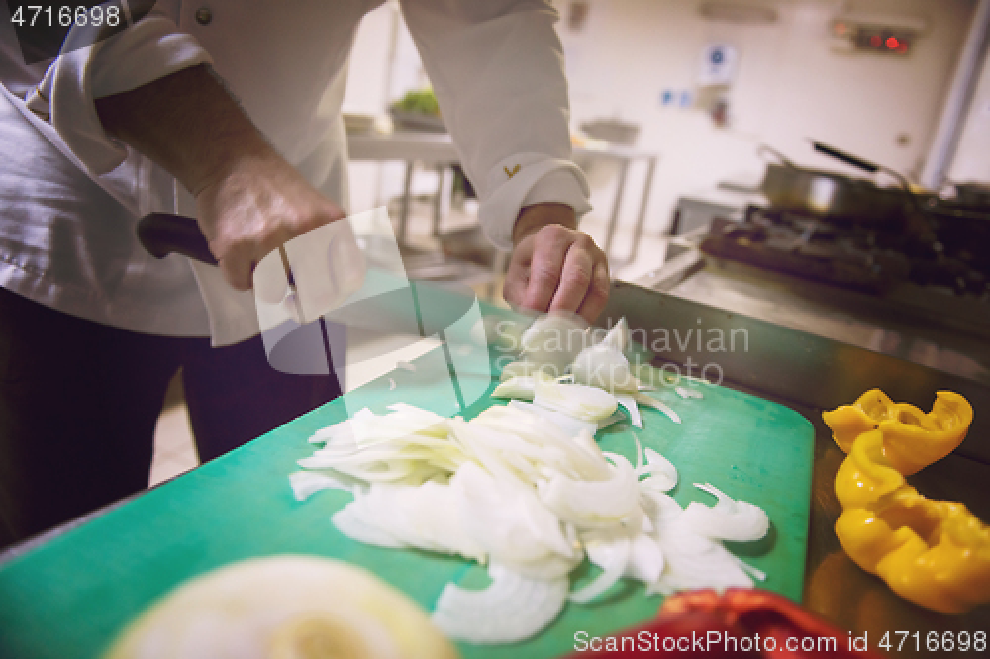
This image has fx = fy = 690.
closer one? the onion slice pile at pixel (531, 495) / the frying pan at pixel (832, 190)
the onion slice pile

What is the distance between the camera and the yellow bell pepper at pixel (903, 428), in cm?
41 cm

